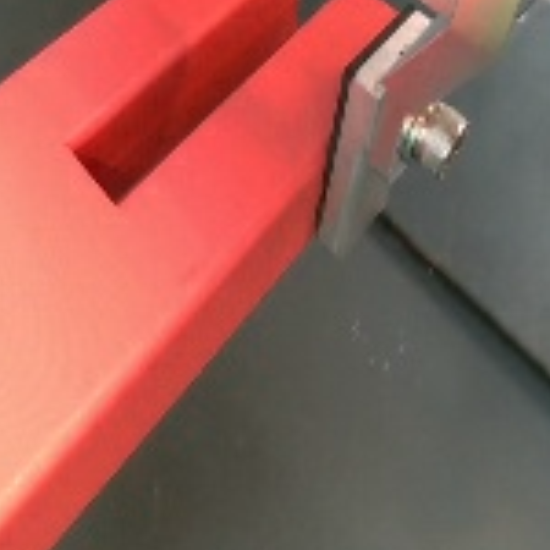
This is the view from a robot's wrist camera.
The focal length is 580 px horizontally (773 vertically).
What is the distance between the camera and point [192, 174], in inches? 4.7 in
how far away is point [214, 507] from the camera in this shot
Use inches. 10.6 in
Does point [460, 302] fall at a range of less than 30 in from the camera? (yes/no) yes
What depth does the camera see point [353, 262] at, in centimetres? 33.7 cm
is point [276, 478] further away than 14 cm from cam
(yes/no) yes
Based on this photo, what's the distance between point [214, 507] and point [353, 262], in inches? 5.2 in
